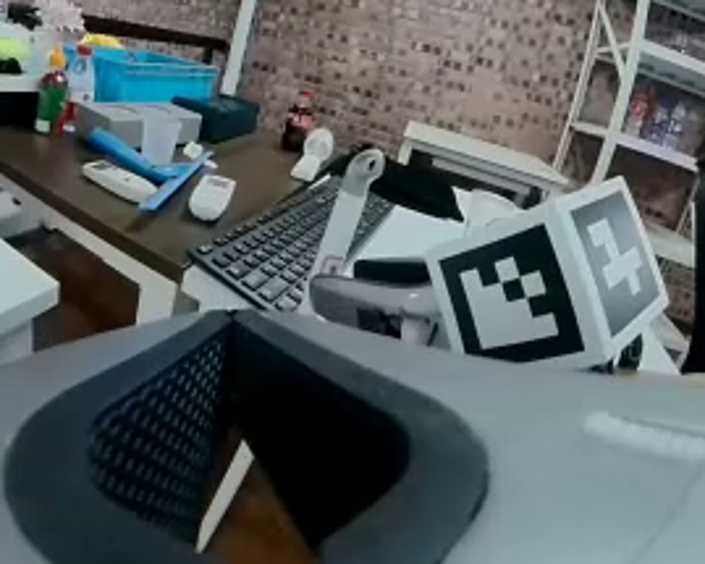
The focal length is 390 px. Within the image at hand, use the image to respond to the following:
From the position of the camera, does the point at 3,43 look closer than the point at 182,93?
Yes

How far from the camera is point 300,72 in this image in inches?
92.80

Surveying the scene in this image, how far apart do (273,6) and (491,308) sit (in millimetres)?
2723

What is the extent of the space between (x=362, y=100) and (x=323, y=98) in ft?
0.86

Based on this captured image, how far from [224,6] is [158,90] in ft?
6.66

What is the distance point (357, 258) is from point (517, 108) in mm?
2210

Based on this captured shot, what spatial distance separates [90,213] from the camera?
1.340 feet

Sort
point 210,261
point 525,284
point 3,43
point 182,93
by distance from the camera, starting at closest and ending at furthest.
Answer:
point 525,284 < point 210,261 < point 3,43 < point 182,93

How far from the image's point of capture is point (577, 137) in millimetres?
2280

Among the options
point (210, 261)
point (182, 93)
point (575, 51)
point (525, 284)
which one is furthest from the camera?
point (575, 51)

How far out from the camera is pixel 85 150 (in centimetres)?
53.5

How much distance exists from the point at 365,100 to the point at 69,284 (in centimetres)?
200.4

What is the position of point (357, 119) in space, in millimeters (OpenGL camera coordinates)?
(71, 1019, -2449)

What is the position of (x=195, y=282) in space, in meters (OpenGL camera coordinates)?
(-0.156, -0.006, -0.393)

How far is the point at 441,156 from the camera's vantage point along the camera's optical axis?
6.265 feet

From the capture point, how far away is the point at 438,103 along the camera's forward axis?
232.8 cm

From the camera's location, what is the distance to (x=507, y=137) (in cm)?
236.6

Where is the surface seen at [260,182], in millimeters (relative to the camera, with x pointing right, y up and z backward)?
(-161, 175, -694)

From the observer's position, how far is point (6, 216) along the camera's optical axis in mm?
1221

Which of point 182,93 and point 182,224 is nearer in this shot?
point 182,224

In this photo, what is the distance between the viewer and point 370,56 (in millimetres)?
2249

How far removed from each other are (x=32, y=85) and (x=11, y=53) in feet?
0.32
